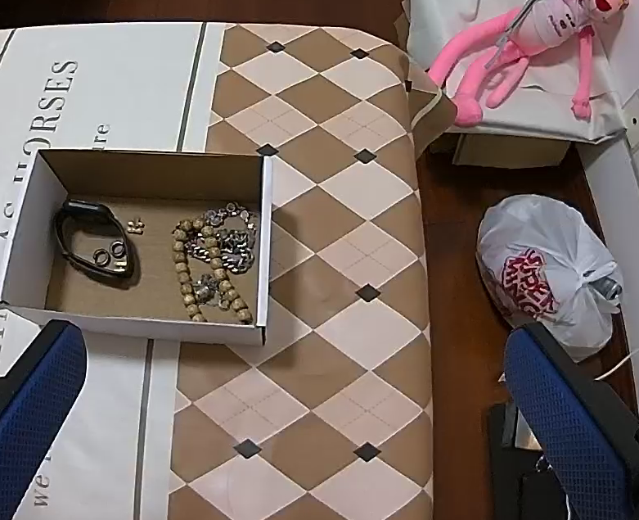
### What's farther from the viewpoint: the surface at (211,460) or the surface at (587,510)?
surface at (211,460)

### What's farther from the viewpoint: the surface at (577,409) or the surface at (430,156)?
surface at (430,156)

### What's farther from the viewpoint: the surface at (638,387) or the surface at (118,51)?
surface at (638,387)

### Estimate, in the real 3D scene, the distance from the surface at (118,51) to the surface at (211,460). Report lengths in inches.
15.3

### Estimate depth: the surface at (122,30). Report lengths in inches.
17.9

